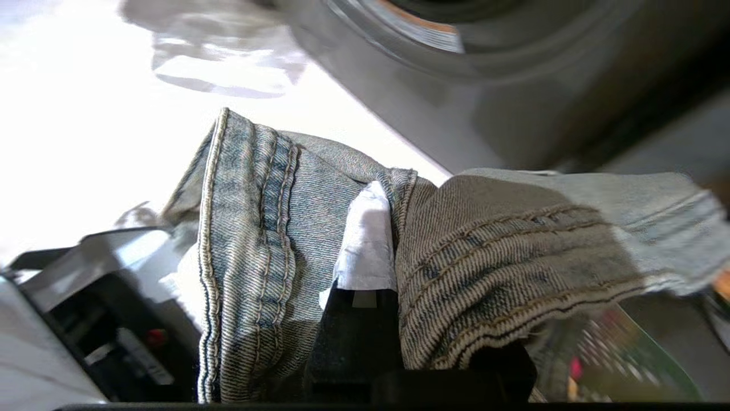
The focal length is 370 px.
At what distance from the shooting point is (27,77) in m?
0.975

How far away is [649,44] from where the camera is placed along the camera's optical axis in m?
0.268

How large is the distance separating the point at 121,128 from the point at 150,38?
0.256 metres

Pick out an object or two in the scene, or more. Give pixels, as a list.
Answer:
- denim [262, 240]

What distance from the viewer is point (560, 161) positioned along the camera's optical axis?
464 millimetres

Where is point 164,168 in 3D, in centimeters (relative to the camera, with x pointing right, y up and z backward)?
(-49.2, 9.4, -88.1)

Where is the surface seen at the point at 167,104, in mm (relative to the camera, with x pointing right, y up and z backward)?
(-505, 259, -918)

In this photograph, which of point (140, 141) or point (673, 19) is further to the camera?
point (140, 141)

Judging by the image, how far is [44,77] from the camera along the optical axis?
97.1cm

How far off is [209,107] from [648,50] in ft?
2.887

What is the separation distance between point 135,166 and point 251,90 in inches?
13.27

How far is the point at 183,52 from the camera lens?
3.099 feet

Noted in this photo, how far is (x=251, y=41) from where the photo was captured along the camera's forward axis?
3.062 ft

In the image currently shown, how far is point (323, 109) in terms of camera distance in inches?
34.48

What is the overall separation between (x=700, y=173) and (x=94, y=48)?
127.7cm

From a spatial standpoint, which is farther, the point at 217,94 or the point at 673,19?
the point at 217,94

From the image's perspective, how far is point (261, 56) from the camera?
0.921m
